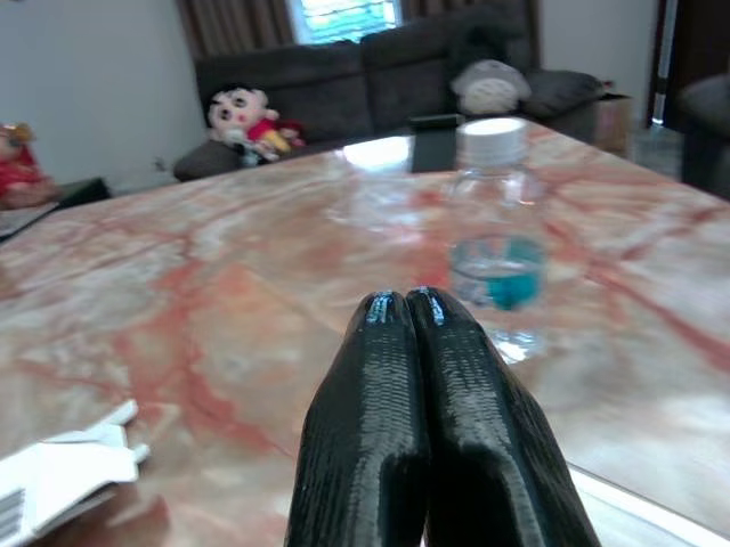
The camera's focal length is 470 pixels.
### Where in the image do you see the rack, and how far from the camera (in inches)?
no rack visible

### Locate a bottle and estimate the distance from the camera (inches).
<496, 228>, 9.2 inches

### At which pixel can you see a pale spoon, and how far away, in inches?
not in frame

